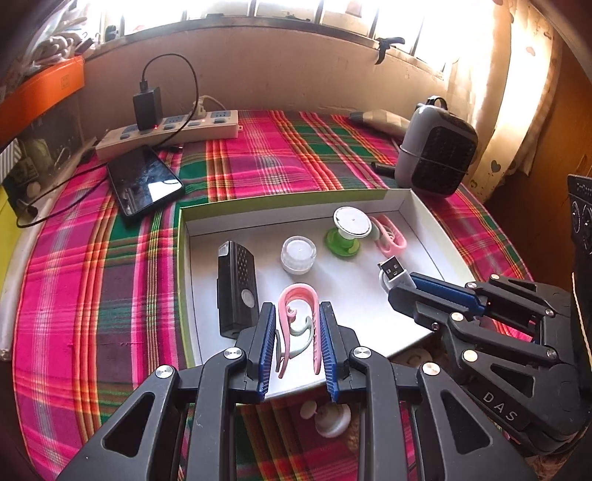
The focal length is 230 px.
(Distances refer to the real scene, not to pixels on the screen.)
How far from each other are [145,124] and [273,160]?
22.5 centimetres

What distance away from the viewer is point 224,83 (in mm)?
363

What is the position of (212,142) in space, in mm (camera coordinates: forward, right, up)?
(299, -125, 164)

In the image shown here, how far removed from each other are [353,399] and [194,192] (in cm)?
23.5

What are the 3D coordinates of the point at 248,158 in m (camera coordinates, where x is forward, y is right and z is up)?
(0.277, -0.062, 0.121)

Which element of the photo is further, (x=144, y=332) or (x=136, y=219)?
(x=136, y=219)

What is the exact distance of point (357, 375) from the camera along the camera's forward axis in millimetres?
71

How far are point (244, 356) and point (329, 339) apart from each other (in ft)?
0.115

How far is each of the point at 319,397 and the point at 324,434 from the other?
0.030m

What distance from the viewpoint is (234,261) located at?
0.492 ft

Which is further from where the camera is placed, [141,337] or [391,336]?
[391,336]

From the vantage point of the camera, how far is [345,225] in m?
0.181

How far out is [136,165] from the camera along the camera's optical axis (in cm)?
23.3

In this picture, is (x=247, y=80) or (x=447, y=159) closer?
(x=447, y=159)

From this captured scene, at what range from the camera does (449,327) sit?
0.307 ft

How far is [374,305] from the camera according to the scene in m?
0.177

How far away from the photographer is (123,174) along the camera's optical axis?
0.220m
